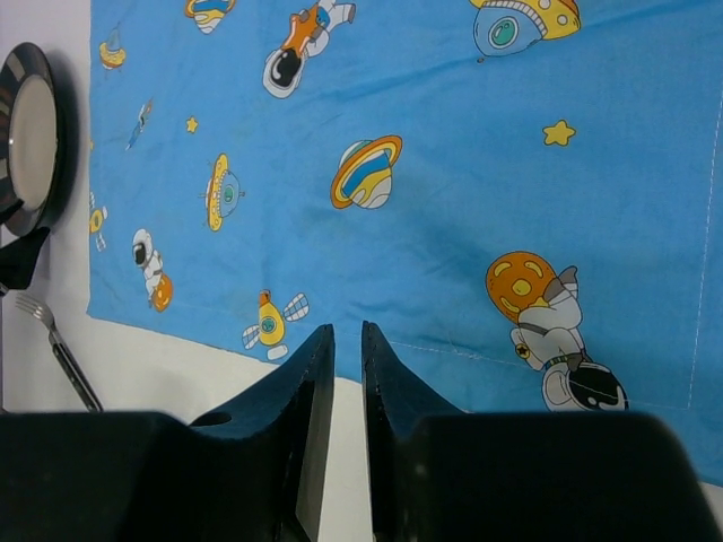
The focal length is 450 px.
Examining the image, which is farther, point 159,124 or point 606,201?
point 159,124

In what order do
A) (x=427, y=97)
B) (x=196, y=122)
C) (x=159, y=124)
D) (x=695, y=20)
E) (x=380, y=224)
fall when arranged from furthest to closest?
(x=159, y=124)
(x=196, y=122)
(x=380, y=224)
(x=427, y=97)
(x=695, y=20)

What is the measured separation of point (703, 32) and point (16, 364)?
789 millimetres

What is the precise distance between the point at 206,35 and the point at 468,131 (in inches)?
9.56

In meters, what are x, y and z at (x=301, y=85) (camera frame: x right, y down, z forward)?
(-0.040, -0.120, 0.282)

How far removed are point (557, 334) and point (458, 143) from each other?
10.2 centimetres

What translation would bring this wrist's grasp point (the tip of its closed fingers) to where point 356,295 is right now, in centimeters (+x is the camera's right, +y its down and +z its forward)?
(0.1, -0.7, 11.3)

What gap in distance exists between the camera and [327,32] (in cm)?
26.9

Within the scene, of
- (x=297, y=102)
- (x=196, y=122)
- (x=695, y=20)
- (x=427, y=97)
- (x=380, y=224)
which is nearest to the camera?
(x=695, y=20)

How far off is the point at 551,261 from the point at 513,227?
0.023 metres

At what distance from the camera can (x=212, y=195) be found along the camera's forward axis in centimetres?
34.2

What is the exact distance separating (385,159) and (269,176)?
0.095m

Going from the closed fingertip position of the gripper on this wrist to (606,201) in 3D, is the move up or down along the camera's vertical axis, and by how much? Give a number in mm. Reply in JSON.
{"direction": "up", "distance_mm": 49}

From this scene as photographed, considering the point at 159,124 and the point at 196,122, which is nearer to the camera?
the point at 196,122

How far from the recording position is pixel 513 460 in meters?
0.032

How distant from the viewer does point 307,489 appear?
0.086m

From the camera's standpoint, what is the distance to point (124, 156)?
0.423 metres

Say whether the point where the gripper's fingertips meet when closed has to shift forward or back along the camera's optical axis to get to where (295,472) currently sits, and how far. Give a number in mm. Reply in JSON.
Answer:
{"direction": "back", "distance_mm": 78}

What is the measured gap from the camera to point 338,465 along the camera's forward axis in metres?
0.274

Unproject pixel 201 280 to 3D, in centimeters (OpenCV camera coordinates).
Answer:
(-12.8, 0.5, 35.3)

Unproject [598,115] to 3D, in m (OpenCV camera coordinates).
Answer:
(0.097, -0.065, 0.182)

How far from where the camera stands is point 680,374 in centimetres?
16.9

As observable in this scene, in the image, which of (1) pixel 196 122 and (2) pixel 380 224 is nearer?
(2) pixel 380 224

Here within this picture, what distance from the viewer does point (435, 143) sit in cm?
22.8

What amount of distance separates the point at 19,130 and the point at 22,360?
0.306 metres

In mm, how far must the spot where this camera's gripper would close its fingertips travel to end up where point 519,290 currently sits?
94

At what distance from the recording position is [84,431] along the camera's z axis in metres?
0.033
